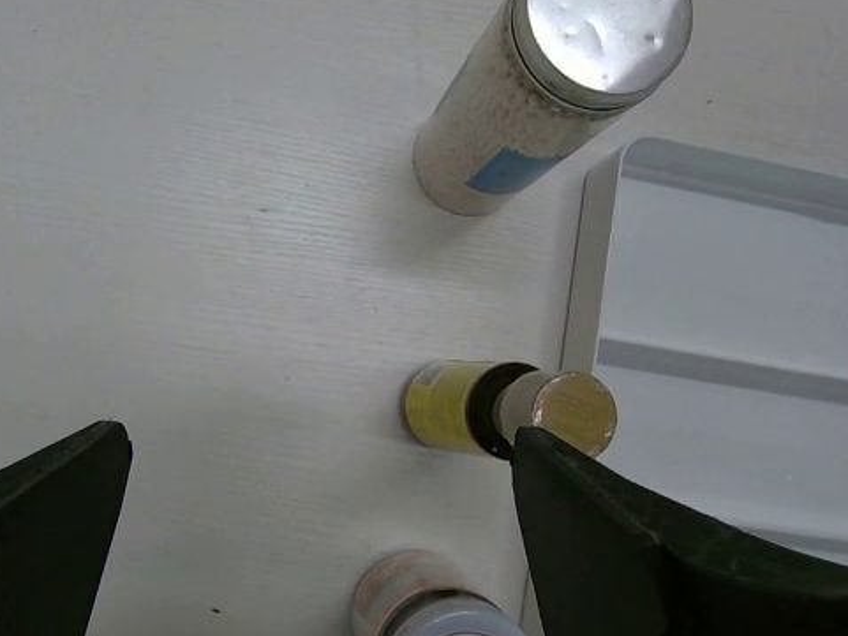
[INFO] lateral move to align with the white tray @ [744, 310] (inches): 8.8 right
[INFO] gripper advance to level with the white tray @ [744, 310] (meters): 0.178
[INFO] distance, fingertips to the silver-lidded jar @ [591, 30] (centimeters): 16.0
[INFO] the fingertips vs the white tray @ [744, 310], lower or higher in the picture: lower
